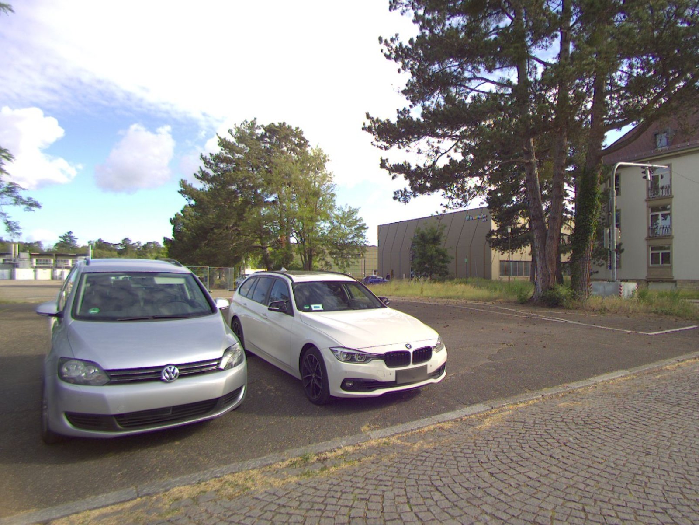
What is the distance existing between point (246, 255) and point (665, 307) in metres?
51.9

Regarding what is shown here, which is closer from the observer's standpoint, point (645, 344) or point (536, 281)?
point (645, 344)

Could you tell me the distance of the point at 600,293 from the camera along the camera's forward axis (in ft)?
55.4

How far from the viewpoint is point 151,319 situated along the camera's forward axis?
4.46 metres

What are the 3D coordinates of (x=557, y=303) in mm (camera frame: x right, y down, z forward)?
(8012, 1523, 16045)

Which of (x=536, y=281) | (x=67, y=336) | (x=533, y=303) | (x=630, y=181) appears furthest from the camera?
(x=630, y=181)

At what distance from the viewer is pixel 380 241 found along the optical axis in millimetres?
77835

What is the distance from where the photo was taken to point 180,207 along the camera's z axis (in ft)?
244

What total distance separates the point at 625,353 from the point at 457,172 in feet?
24.3

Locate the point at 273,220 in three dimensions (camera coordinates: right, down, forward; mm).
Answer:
(-7701, -4159, 44935)

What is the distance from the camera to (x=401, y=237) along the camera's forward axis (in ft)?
237

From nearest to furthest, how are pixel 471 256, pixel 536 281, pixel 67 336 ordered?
pixel 67 336 → pixel 536 281 → pixel 471 256

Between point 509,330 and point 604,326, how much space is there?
293 cm

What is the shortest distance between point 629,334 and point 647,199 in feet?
120

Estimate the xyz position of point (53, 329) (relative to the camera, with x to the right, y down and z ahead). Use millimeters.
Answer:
(-2716, 595, 4164)

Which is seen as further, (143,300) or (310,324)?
(143,300)

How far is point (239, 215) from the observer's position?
1918 inches

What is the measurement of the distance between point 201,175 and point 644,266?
46.6 m

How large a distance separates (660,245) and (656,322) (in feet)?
109

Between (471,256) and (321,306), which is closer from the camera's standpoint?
(321,306)

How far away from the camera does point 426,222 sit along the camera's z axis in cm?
4823

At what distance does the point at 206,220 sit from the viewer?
44.1m

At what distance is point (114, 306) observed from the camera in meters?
5.67
